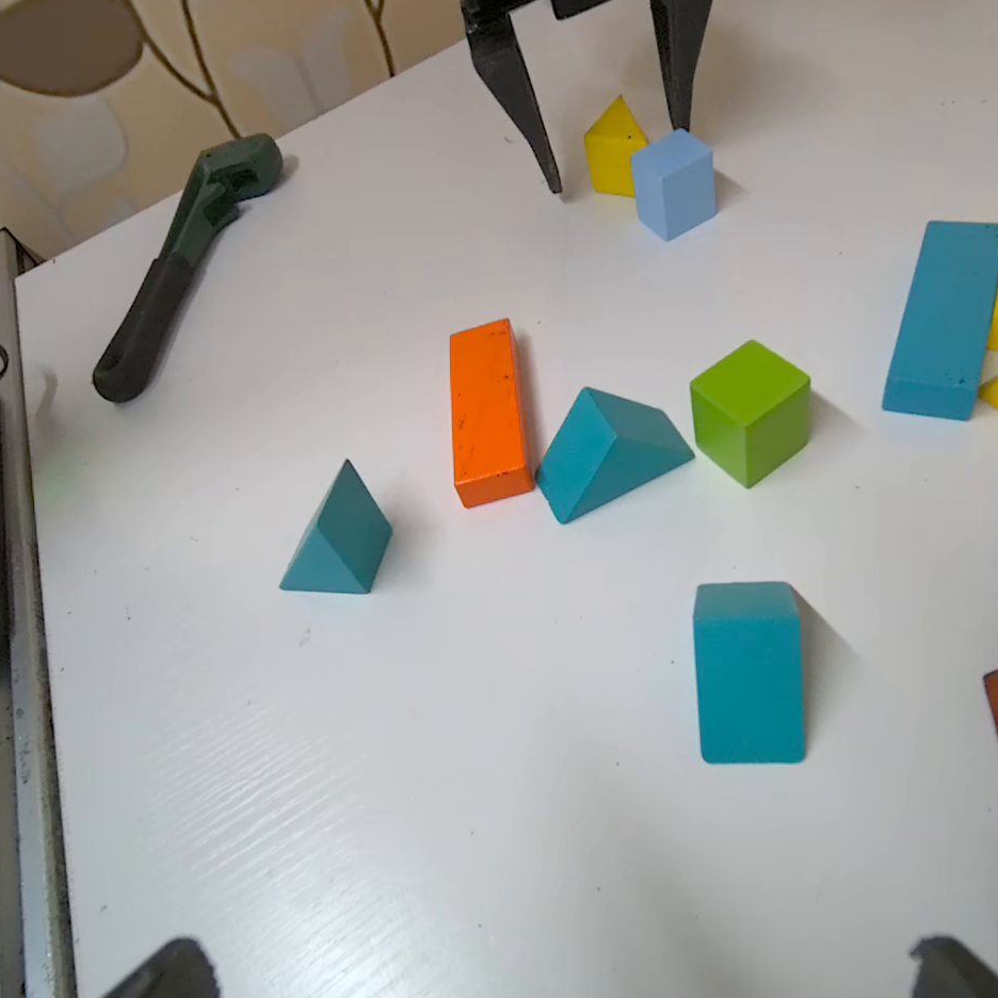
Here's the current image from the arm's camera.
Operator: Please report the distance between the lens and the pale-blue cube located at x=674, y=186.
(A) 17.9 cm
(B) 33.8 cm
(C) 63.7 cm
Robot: B
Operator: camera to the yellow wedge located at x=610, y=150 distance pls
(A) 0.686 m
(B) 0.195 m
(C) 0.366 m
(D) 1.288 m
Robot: C
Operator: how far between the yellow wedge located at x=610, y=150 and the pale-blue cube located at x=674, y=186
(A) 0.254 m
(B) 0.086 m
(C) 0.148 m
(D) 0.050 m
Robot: D
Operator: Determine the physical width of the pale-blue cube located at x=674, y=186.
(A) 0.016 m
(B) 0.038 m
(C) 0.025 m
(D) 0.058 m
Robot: B
